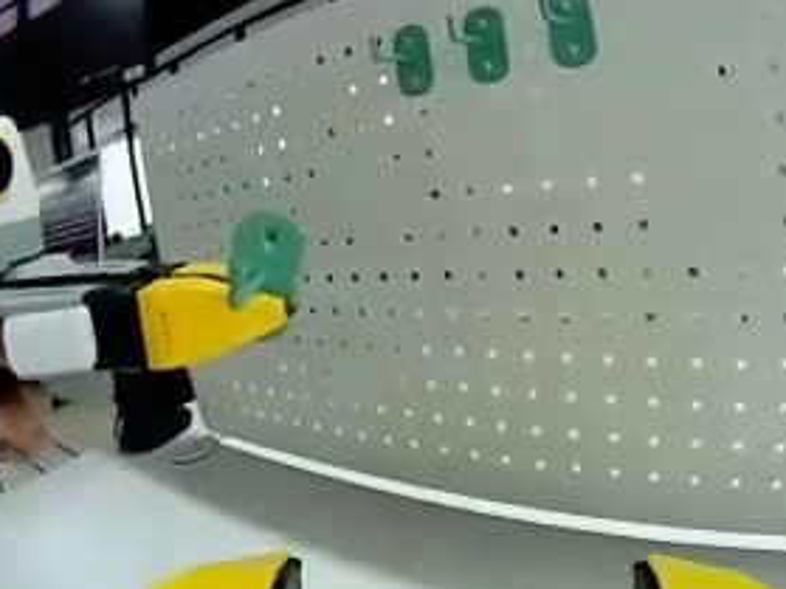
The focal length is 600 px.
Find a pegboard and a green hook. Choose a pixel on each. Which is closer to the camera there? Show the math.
Pegboard: at (705, 238), depth: about 29.1 cm
Green hook: at (266, 257), depth: about 19.1 cm
Compare the depths: 19.1 < 29.1
Closer to the camera: green hook
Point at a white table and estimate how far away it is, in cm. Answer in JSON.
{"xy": [452, 579], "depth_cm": 34.8}
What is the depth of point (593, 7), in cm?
28.7
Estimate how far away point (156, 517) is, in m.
0.45
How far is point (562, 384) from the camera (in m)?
0.36
